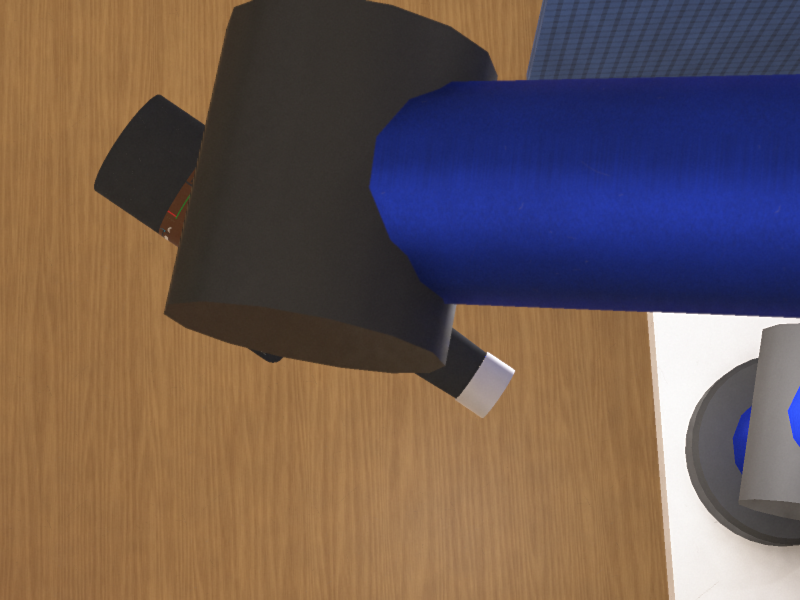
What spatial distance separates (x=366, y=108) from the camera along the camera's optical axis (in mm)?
519

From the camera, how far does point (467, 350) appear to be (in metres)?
0.786

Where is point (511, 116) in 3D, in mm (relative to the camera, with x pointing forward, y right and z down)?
(505, 37, -60)

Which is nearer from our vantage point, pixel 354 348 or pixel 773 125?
pixel 773 125

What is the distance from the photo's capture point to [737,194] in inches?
18.38

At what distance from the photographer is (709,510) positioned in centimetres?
110.3

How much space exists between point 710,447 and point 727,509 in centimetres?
4.5

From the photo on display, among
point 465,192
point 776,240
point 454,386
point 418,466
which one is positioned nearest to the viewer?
point 776,240

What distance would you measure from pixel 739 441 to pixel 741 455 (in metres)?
0.010

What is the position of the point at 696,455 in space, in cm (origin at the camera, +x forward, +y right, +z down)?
(108.7, 21.0, 11.0)

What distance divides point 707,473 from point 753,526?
0.048 m

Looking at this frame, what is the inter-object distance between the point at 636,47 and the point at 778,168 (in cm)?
140.6

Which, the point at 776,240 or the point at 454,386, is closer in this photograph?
the point at 776,240

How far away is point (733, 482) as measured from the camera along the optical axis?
1.082m

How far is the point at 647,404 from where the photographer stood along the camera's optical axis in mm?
1883

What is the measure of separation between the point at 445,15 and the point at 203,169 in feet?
4.880

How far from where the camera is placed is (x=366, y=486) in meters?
1.865

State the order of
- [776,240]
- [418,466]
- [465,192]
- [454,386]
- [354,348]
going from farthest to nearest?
1. [418,466]
2. [454,386]
3. [354,348]
4. [465,192]
5. [776,240]

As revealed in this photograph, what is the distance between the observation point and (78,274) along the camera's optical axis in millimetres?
1919

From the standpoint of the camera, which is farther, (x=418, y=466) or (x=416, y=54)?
(x=418, y=466)

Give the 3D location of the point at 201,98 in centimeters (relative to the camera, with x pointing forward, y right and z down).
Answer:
(196.6, -25.4, -25.7)

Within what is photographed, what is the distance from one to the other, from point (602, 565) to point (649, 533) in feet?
0.226

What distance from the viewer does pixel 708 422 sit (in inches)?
42.93
